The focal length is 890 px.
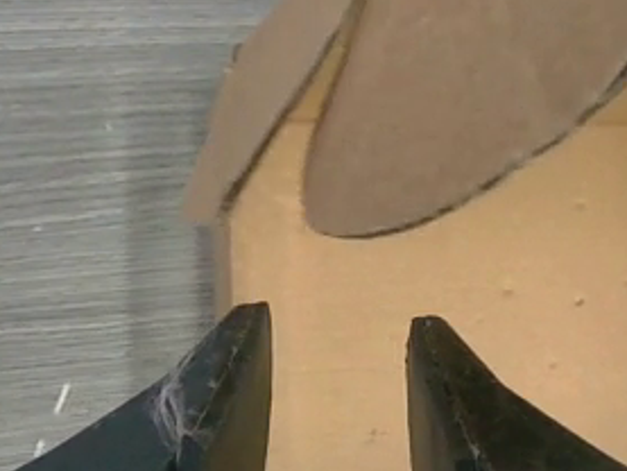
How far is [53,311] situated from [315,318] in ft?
0.296

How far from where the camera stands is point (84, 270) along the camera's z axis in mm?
305

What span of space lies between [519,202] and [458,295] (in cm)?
4.5

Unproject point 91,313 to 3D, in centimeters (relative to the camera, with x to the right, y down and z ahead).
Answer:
(-7.5, 2.6, 30.4)

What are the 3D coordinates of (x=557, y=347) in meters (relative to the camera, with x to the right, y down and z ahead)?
(0.094, 0.043, 0.339)

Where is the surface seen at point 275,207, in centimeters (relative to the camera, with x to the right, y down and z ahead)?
(-1.4, -1.0, 32.2)

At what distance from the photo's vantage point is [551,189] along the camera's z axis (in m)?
0.347

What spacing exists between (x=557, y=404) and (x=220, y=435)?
0.875 ft

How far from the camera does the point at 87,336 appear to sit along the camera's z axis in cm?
30.3

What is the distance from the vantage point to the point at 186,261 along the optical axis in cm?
31.3

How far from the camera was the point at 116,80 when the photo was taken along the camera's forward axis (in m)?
0.315

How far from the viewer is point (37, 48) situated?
31.1 cm

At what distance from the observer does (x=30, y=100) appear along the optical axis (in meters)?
0.308

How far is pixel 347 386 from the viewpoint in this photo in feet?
1.050

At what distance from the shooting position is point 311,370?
1.043 ft

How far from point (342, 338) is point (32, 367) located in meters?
0.107
